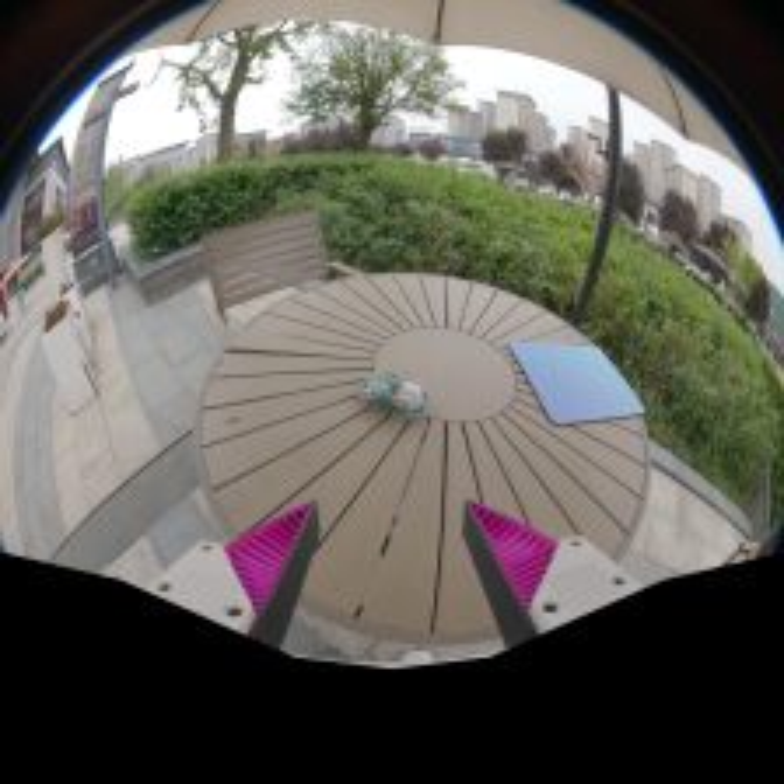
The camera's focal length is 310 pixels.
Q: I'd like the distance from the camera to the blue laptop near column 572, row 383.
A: ~49.4 centimetres
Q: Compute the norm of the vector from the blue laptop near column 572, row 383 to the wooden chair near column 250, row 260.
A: ~106.1 centimetres
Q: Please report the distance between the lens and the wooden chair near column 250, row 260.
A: ~94.9 centimetres
